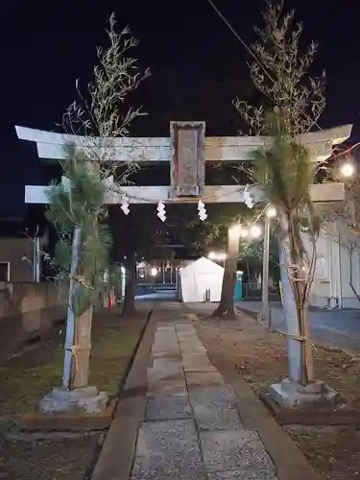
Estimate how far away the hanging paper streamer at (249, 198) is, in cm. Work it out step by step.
Opposite edges: (245, 186), (252, 208)
True size ~ 32.3 cm
Size in pixels = sqrt((252 - 245)**2 + (208 - 186)**2) = 23 px
Focal length ~ 520 px
Depth = focal length * true size / size in pixels = 520 * 32.3 / 23 = 730.3 cm
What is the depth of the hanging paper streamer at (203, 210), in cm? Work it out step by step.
Opposite edges: (199, 199), (203, 221)
True size ~ 32.1 cm
Size in pixels = sqrt((203 - 199)**2 + (221 - 199)**2) = 22 px
Depth = focal length * true size / size in pixels = 520 * 32.1 / 22 = 758.7 cm
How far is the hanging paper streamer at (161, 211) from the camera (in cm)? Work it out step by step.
Opposite edges: (160, 200), (162, 221)
True size ~ 31.2 cm
Size in pixels = sqrt((162 - 160)**2 + (221 - 200)**2) = 21 px
Depth = focal length * true size / size in pixels = 520 * 31.2 / 21 = 772.6 cm
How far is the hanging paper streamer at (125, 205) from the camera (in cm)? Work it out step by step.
Opposite edges: (124, 196), (126, 215)
True size ~ 25.6 cm
Size in pixels = sqrt((126 - 124)**2 + (215 - 196)**2) = 19 px
Depth = focal length * true size / size in pixels = 520 * 25.6 / 19 = 700.6 cm
